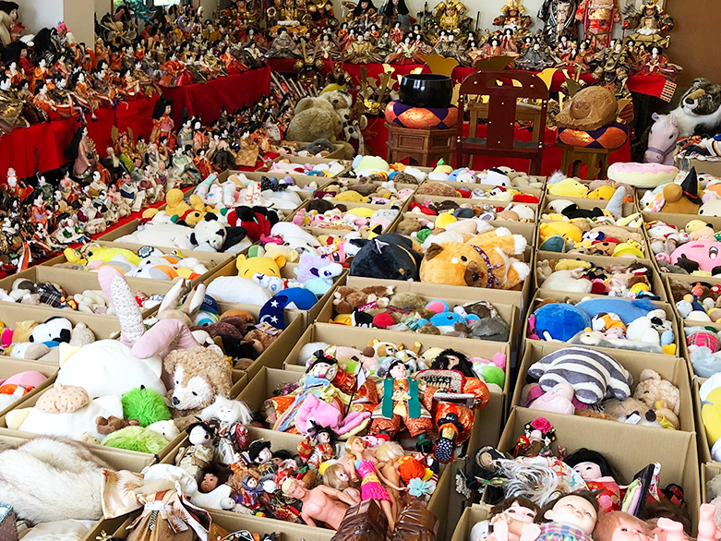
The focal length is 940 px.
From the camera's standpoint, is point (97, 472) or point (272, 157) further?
point (272, 157)

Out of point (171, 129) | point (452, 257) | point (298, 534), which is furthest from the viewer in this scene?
point (171, 129)

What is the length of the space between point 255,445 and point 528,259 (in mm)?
2091

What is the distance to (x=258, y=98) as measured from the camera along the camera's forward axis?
772 centimetres

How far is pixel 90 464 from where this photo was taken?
7.20 ft

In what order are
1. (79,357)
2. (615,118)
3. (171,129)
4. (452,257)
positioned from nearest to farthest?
(79,357), (452,257), (171,129), (615,118)

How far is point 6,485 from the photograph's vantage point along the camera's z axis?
2109 millimetres

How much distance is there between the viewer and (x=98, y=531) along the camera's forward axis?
2024 millimetres

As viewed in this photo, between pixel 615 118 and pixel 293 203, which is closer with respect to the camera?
pixel 293 203

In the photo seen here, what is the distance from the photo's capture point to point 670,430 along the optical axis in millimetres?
2590

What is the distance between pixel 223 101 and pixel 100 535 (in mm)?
5214

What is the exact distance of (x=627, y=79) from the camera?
8353 millimetres

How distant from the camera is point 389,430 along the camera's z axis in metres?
2.53

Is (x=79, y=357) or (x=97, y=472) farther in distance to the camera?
(x=79, y=357)

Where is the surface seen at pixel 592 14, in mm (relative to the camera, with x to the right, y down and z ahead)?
(2007, -2241, 8759)

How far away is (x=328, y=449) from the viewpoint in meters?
2.45

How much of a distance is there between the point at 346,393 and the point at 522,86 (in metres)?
3.94

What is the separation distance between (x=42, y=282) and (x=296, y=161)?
2.55m

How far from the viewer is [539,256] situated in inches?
167

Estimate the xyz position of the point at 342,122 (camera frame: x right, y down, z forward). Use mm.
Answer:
(-149, -1138, 7398)

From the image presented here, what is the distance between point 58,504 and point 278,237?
225cm

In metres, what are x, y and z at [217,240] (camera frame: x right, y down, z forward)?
(-0.63, -0.13, 4.11)

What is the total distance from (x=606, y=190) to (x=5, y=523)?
4.17 m
